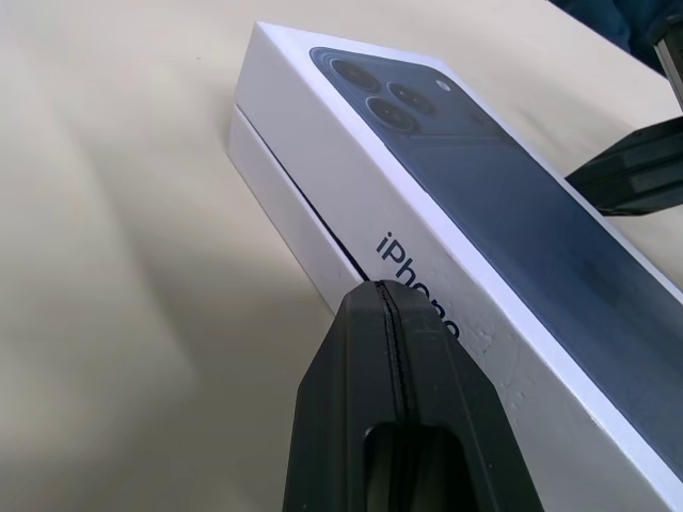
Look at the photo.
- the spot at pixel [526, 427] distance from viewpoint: 83mm
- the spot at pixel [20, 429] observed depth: 83mm
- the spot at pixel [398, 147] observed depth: 104mm
